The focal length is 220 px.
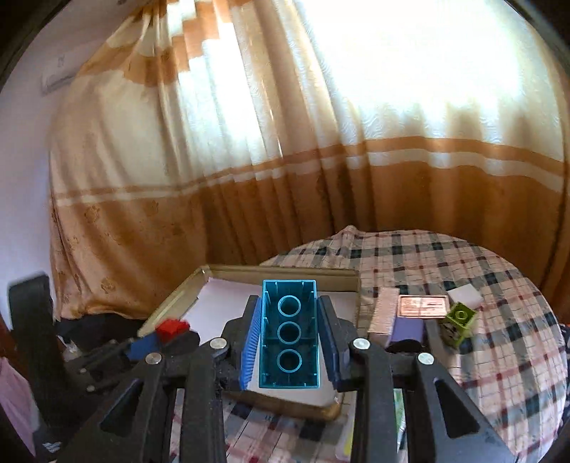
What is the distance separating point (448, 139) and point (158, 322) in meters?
0.64

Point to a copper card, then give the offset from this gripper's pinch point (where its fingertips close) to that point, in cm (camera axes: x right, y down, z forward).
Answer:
[422, 306], offset (17.2, 4.2, 10.6)

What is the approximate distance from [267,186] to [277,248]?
0.28 m

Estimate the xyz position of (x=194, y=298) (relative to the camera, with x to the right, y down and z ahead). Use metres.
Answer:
(-0.171, 0.097, 0.370)

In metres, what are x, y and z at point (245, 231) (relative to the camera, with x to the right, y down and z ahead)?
(-0.214, -0.074, 1.106)

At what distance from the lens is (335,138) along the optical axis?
0.55 m

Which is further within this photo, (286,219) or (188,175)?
(188,175)

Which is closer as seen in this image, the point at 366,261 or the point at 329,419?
the point at 329,419

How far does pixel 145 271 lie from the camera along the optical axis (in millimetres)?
902

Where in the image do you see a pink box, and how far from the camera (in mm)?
(383, 315), 219 mm

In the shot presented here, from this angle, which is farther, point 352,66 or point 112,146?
point 112,146

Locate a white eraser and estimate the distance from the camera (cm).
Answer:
(463, 296), 21.5 cm

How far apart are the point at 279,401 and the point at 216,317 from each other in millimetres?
204

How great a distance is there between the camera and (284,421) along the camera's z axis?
0.17 m

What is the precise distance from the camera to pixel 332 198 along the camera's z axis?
639 mm

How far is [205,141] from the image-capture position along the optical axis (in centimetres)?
98.4

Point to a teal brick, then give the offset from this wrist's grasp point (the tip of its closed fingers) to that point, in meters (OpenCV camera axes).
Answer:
[289,335], offset (0.000, 0.014, -0.013)

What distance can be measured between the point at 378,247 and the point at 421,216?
19.7cm

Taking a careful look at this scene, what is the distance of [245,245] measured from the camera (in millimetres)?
1164

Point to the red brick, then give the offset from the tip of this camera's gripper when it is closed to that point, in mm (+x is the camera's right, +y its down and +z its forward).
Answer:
(172, 328), offset (-103, 37, 35)

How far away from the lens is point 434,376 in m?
0.05

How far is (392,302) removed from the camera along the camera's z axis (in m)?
0.23

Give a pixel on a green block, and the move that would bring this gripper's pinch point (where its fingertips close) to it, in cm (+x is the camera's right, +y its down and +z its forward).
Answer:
[460,322], offset (18.5, 4.7, 4.2)
